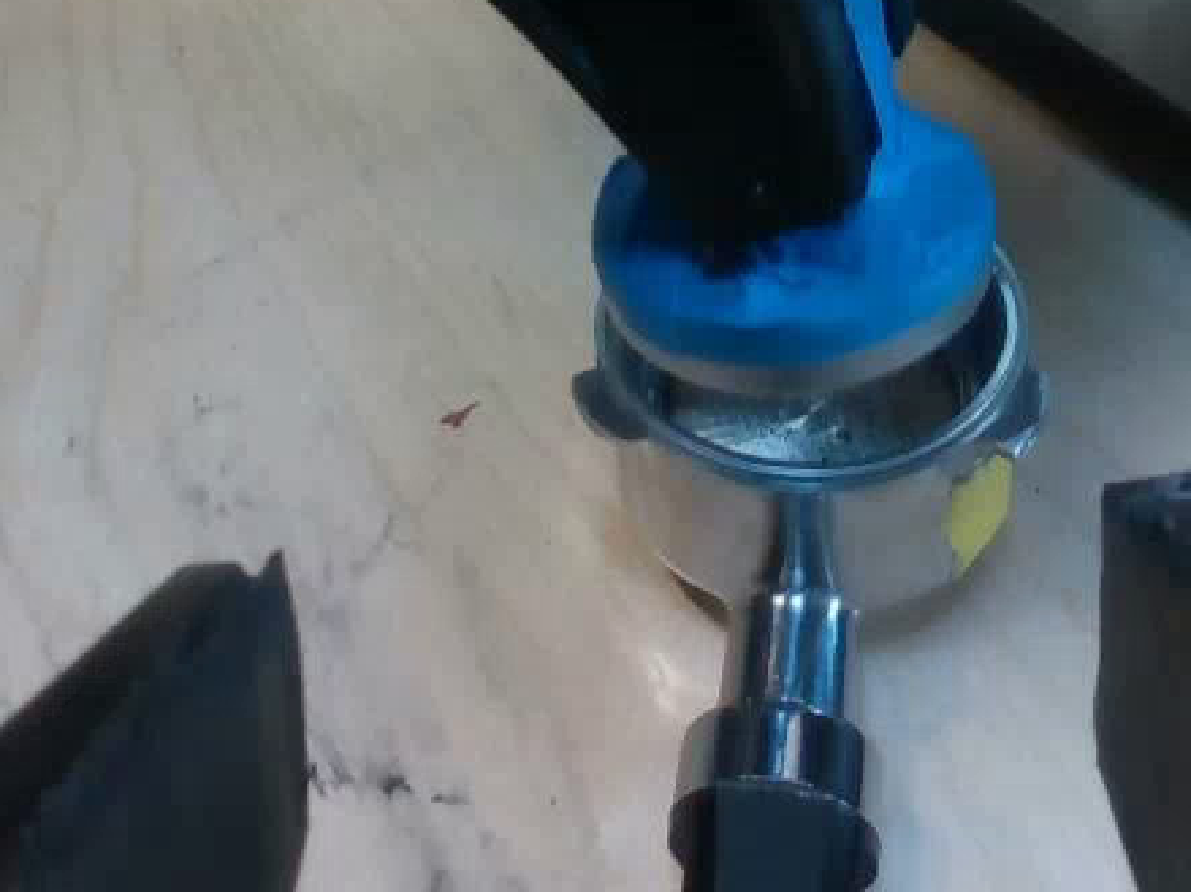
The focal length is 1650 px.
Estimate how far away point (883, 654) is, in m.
0.238
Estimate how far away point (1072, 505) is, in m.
0.254
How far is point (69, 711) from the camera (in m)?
0.090
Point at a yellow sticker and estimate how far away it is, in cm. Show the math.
Position in the image: (978, 513)
Edges: (950, 541), (1011, 468)
Apparent size = sqrt((1011 - 950)^2 + (541 - 468)^2) = 95 px
Real size: about 1.3 cm
Depth = focal length * real size / apparent size = 1650 * 1.3 / 95 = 22.6 cm
